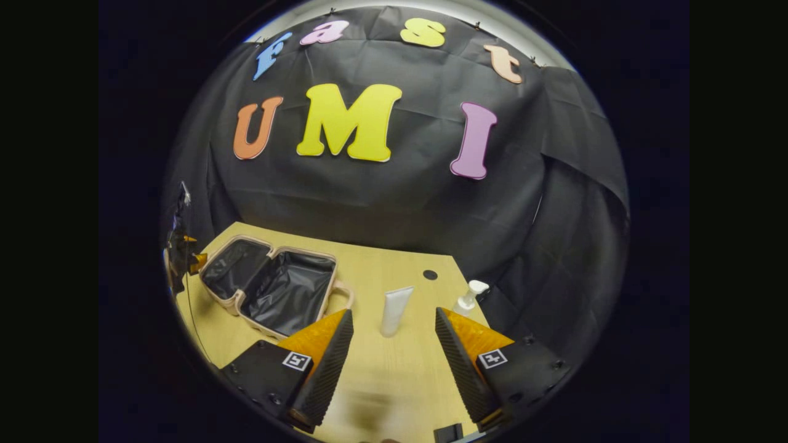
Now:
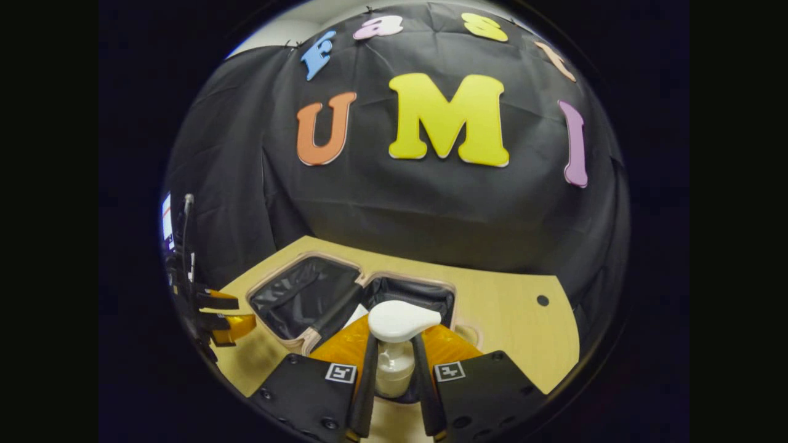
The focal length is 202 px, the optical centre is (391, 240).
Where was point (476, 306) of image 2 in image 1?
[359, 274]
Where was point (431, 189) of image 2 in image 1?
[327, 180]
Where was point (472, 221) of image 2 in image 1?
[360, 207]
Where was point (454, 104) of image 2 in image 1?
[351, 111]
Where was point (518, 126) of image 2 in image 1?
[407, 127]
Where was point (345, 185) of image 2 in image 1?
[262, 177]
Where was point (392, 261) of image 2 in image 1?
[298, 239]
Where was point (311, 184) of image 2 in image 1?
[240, 176]
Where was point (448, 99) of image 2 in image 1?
[347, 107]
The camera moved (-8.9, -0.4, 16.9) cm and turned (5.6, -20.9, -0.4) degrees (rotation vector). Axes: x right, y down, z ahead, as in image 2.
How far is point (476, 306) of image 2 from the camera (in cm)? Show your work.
Same point in image 1: (359, 274)
Lens distortion: too large to triangulate
Depth ≈ 45.7 cm
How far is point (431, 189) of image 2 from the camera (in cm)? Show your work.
Same point in image 1: (327, 180)
Lens distortion: too large to triangulate
Depth ≈ 59.4 cm
